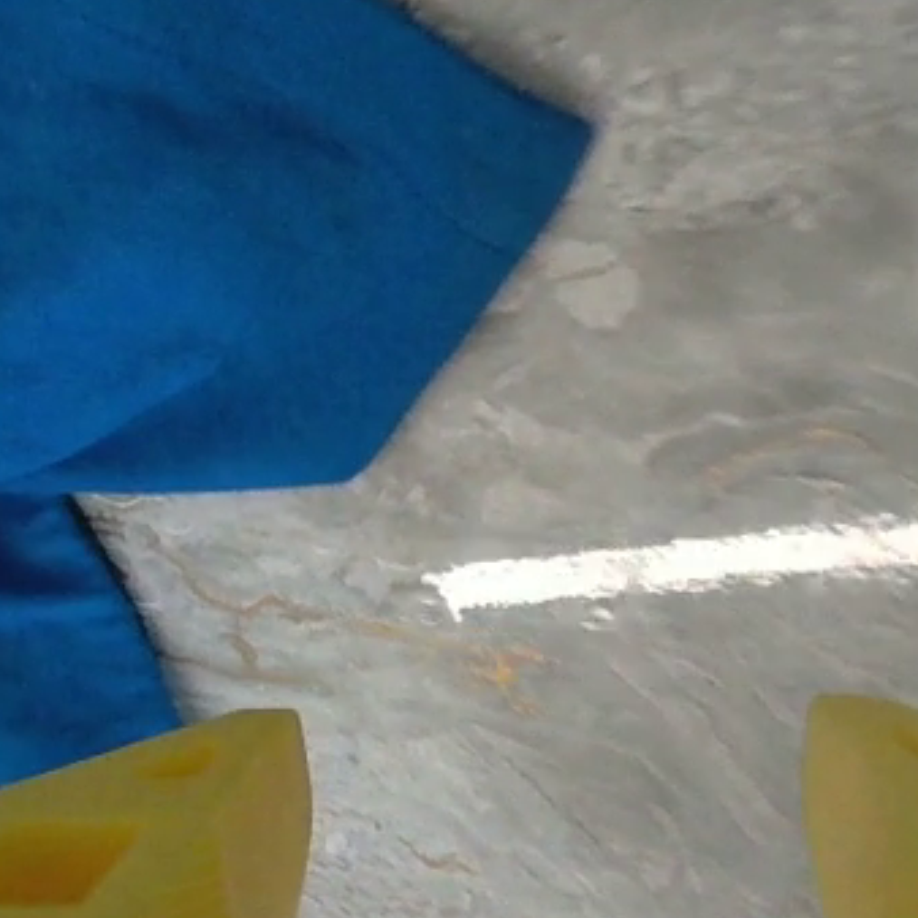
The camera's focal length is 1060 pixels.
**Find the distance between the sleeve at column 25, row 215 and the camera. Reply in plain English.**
Roughly 16.3 centimetres.

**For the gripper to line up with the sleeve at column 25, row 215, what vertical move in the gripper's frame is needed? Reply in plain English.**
Estimate: 2.1 centimetres up.

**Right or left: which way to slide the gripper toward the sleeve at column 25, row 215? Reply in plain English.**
Pretty sure it's left.

